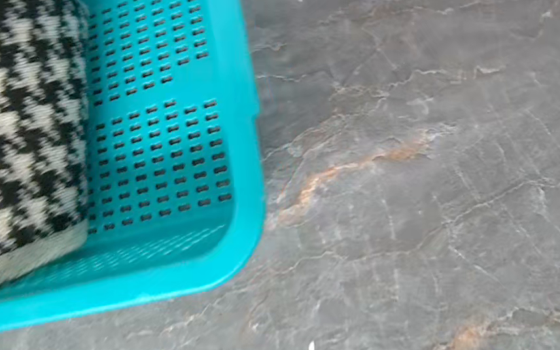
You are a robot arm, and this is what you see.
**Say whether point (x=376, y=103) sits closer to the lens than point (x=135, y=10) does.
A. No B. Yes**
B. Yes

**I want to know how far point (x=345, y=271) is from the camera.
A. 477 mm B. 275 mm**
B. 275 mm

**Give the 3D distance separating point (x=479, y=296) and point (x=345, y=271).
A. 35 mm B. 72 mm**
B. 72 mm

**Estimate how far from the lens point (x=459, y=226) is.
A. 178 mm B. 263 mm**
B. 263 mm

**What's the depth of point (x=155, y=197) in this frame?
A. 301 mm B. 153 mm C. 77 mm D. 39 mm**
A. 301 mm

